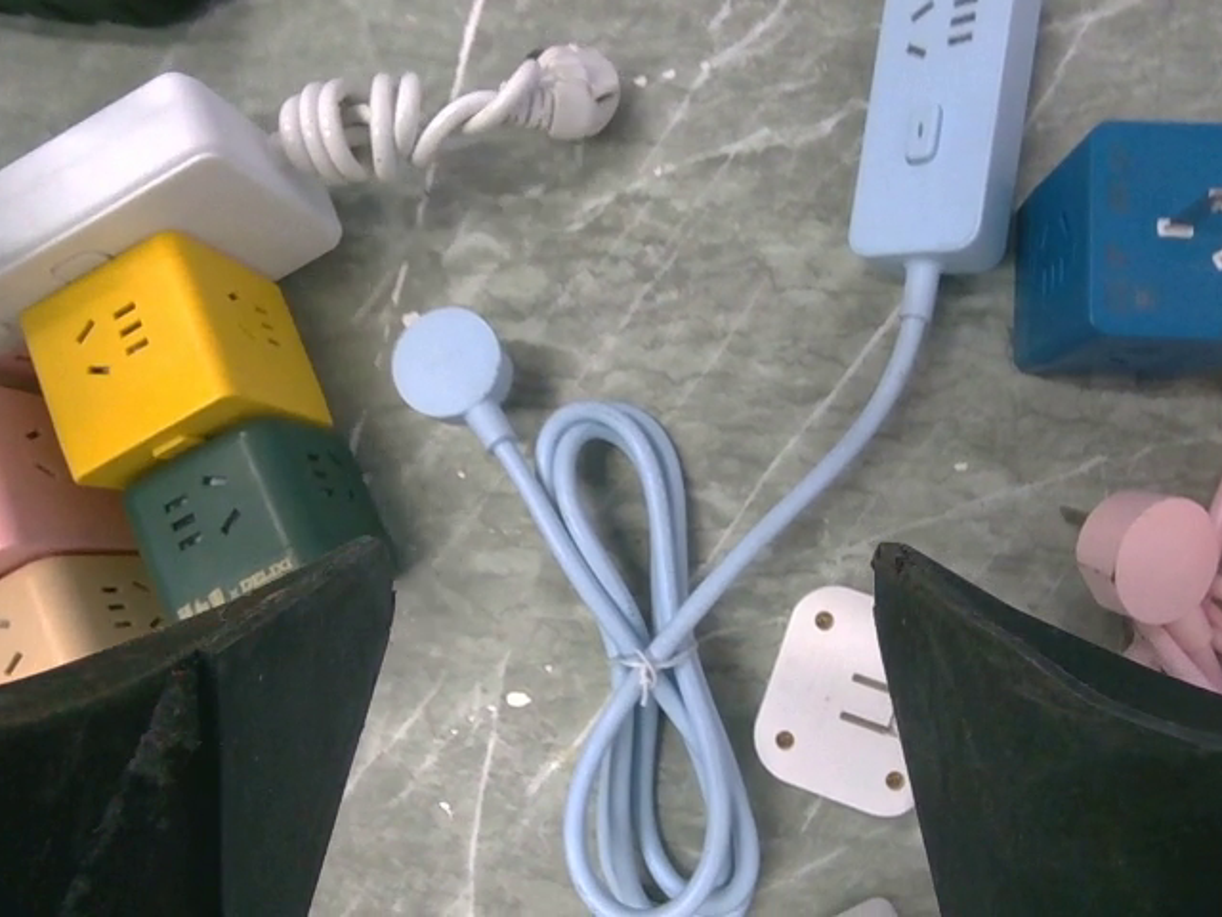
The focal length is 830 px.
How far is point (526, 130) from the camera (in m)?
0.308
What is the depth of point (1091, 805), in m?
0.073
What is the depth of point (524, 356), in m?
0.301
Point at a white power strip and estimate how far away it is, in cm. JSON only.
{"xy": [165, 163], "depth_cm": 22.9}
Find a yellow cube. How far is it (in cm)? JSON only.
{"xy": [165, 344], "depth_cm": 24.4}
